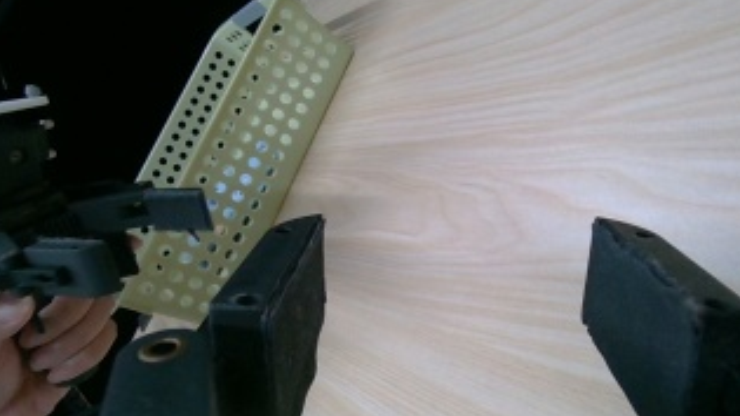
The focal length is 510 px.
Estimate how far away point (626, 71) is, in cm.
21.2
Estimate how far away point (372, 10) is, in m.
0.471
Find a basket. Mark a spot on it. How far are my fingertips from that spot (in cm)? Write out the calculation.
Where the fingertips would meet: pixel (446, 243), depth ≈ 11.2 cm
Basket: pixel (250, 130), depth ≈ 40.6 cm
Ahead = object depth - fingertip depth = 40.6 - 11.2 = 29.4 cm
Right of the fingertips ≈ -13.2 cm
Down from the fingertips ≈ -7.3 cm
Straight-line distance = sqrt(ahead^2 + right^2 + down^2) = sqrt(29.4^2 + (-13.2)^2 + (-7.3)^2) = 33.0 cm
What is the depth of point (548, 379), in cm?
17.9
